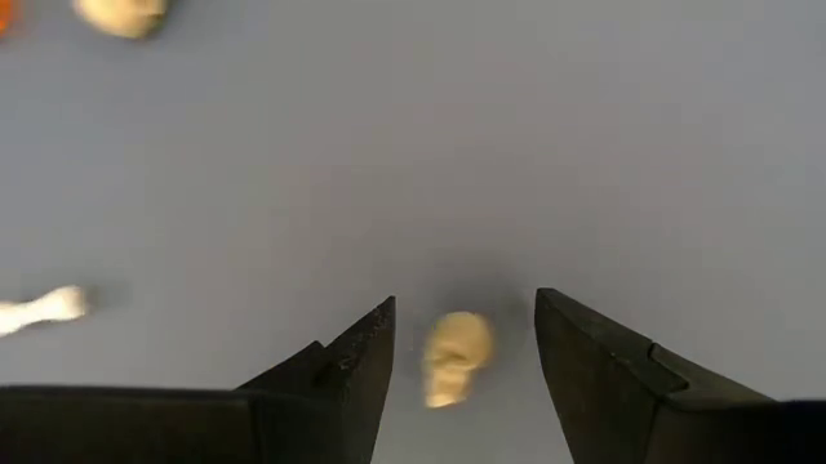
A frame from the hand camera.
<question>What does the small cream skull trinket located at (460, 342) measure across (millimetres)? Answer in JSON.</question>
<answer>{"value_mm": 16}</answer>
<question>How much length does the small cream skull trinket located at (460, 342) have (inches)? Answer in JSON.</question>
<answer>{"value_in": 0.9}</answer>
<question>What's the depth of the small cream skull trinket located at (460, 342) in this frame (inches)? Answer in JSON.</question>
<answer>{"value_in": 4.0}</answer>
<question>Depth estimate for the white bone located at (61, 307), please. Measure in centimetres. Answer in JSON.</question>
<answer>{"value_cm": 11.2}</answer>
